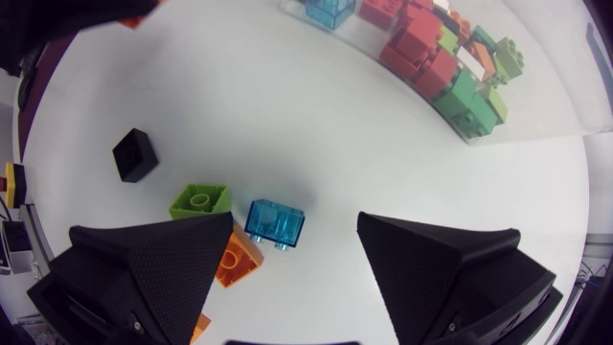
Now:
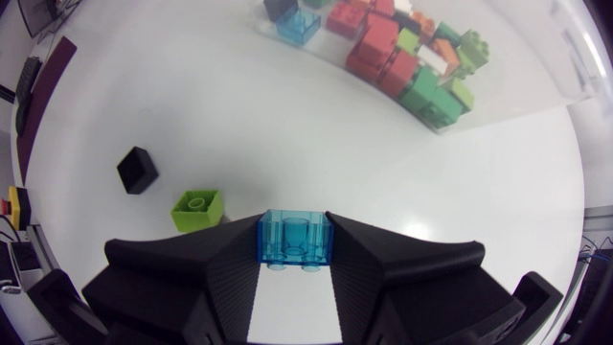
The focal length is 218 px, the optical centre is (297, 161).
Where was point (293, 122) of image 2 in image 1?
[318, 115]
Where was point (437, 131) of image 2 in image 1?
[468, 141]
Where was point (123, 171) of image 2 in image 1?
[119, 155]
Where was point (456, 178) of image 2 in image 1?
[480, 192]
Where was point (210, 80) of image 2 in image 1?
[225, 60]
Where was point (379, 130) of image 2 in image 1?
[410, 134]
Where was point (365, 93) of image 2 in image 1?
[397, 91]
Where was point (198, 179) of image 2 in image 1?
[203, 171]
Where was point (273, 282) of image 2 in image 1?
[280, 293]
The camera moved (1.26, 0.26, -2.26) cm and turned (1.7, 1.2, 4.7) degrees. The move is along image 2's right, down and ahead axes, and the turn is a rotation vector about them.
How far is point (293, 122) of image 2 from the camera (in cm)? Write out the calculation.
In image 1: (318, 115)
Lens distortion: small
Corrected for the turn = (318, 115) rotated by (-1.7, -1.2, -4.7) degrees = (310, 120)
Parallax in x = 310 - 293 = 17 px
Pixels from centre = 310 - 297 = 13 px
Depth = (focal length * move right - pixels from centre * move ahead) / parallax = (218 * 1.26 - 13 * (-2.26)) / 17 = (274.68 - (-29.38)) / 17 = 304.06 / 17 = 17.9 cm
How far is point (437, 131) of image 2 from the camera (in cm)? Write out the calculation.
In image 1: (468, 141)
Lens distortion: too large to triangulate
Depth by eye: about 17.7 cm
